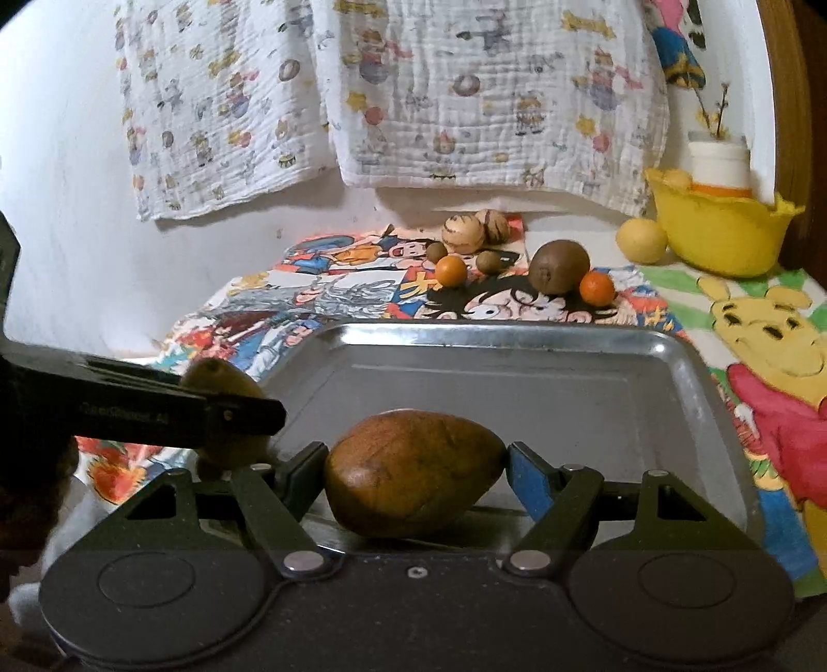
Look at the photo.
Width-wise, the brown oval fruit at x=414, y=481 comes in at 2.4 in.
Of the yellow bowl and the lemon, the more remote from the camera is the lemon.
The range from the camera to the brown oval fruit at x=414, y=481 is 4.6 in.
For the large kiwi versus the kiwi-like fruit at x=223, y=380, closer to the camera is the kiwi-like fruit.
